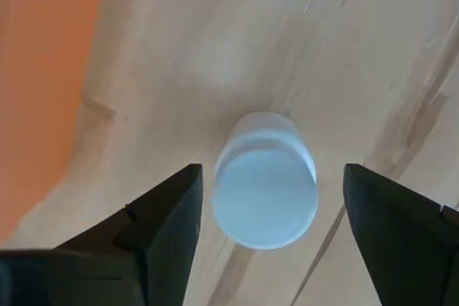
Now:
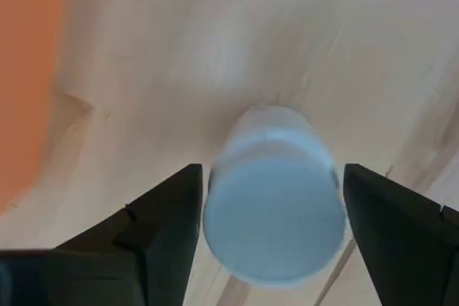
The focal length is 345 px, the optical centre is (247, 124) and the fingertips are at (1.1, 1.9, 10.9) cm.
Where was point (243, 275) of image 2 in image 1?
[247, 243]
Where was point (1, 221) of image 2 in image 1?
[32, 215]
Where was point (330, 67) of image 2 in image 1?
[314, 78]
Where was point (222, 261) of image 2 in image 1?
[228, 234]
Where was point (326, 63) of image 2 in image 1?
[311, 75]
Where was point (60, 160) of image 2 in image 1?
[85, 160]
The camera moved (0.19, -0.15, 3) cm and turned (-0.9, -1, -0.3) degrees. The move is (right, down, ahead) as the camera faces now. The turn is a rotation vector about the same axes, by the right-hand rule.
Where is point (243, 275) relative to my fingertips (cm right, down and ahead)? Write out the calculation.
Match in image 1: (247, 243)
Lens distortion: small
Without the rotation = (247, 243) rotated by (0.9, 1, 0.3) degrees = (252, 237)
Disparity in y = 237 - 275 = -38 px
Pixels from centre = 237 - 124 = 113 px
Depth = (focal length × move down - pixels from centre × move ahead) / disparity = (345 × (-0.15) - 113 × 3) / (-38) = (-51.75 - 339) / (-38) = -390.75 / (-38) = 10.3 cm
Right of the camera = (x - centre x) × depth / focal length = (243 - 247) × 10.3 / 345 = -0.1 cm
Down from the camera = (y - centre y) × depth / focal length = (275 - 124) × 10.3 / 345 = 4.5 cm
Offset = (right, down, depth) - fingertips = (-0.1, 4.5, 10.3) - (1.1, 1.9, 10.9) = (-1.2, 2.6, -0.6) cm
Would closing now pinch that exact spot? no
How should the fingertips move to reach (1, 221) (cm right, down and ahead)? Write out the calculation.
Match in image 1: (32, 215)
Lens distortion: small
Without the rotation = (32, 215) rotated by (0.9, 1, 0.3) degrees = (41, 207)
Disparity in x = 41 - 1 = 40 px
Pixels from centre = 41 - 247 = -206 px
Depth = (focal length × move right - pixels from centre × move ahead) / disparity = (345 × 0.19 - (-206) × 3) / 40 = (65.55 - (-618)) / 40 = 683.55 / 40 = 17.1 cm
Right of the camera = (x - centre x) × depth / focal length = (1 - 247) × 17.1 / 345 = -12.2 cm
Down from the camera = (y - centre y) × depth / focal length = (221 - 124) × 17.1 / 345 = 4.8 cm
Offset = (right, down, depth) - fingertips = (-12.2, 4.8, 17.1) - (1.1, 1.9, 10.9) = (-13.3, 2.9, 6.2) cm
Would closing now pinch that exact spot? no
